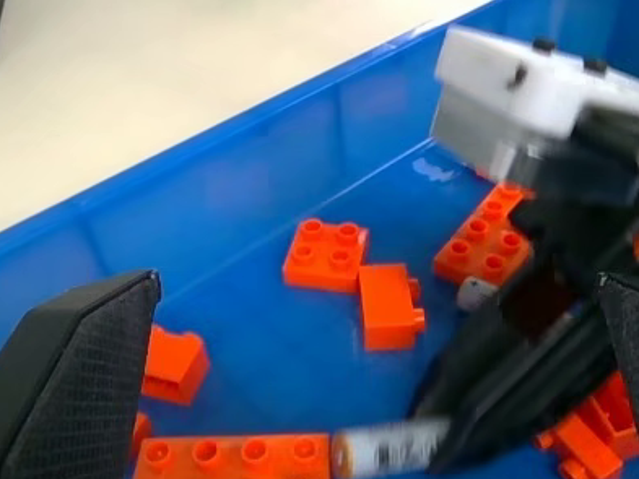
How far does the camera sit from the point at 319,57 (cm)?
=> Approx. 40.4 centimeters
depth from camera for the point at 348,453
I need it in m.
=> Approx. 0.183 meters
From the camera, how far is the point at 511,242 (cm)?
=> Approx. 25.5 centimeters
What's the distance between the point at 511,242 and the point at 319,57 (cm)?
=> Approx. 20.4 centimeters
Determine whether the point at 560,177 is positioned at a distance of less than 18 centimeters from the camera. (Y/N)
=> Y
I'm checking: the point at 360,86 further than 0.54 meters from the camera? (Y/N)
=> N
